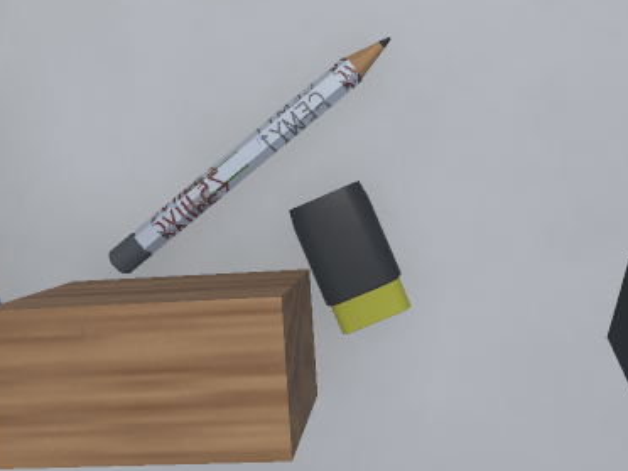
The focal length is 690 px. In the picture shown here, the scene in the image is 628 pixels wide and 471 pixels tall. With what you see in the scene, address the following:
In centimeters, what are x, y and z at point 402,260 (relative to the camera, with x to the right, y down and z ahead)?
(2.8, 0.8, 21.9)

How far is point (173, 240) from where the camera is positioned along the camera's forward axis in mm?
228

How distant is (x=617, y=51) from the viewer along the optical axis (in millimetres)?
206

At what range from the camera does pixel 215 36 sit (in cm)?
22.1

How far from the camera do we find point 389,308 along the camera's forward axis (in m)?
0.211

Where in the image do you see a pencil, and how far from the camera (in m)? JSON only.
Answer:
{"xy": [245, 157], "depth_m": 0.214}

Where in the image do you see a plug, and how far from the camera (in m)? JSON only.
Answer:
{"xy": [350, 257], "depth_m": 0.209}

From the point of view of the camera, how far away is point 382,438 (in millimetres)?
225

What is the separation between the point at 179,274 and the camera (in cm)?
22.9

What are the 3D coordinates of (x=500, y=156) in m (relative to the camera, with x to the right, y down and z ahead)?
(0.059, -0.025, 0.213)

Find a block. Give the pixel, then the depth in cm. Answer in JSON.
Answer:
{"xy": [149, 372], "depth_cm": 17.7}

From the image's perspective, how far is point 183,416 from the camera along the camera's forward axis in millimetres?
177

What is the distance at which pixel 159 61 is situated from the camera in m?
0.224

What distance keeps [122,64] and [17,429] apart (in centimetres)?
11.5
